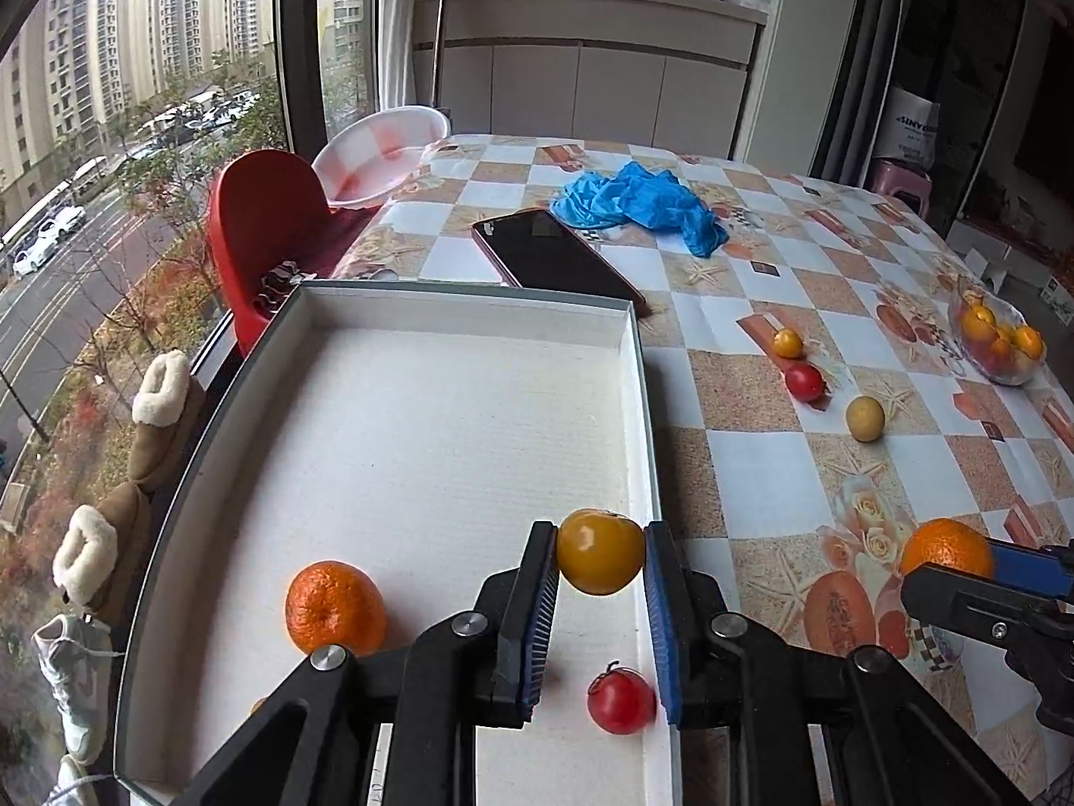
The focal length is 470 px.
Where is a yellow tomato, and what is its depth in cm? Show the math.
Location: (598, 545)
Endpoints: (595, 594), (604, 511)
Size in pixels = sqrt((604 - 595)^2 + (594 - 511)^2) = 83 px
Real size ≈ 2.1 cm
Depth = focal length * real size / size in pixels = 470 * 2.1 / 83 = 11.9 cm
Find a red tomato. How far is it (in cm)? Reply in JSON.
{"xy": [619, 696], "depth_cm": 14.0}
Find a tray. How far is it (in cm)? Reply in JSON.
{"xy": [396, 432], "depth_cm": 22.1}
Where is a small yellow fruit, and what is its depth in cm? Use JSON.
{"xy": [864, 415], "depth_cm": 24.9}
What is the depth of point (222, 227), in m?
0.55
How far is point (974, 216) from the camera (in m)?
1.78
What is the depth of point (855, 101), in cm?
117.4
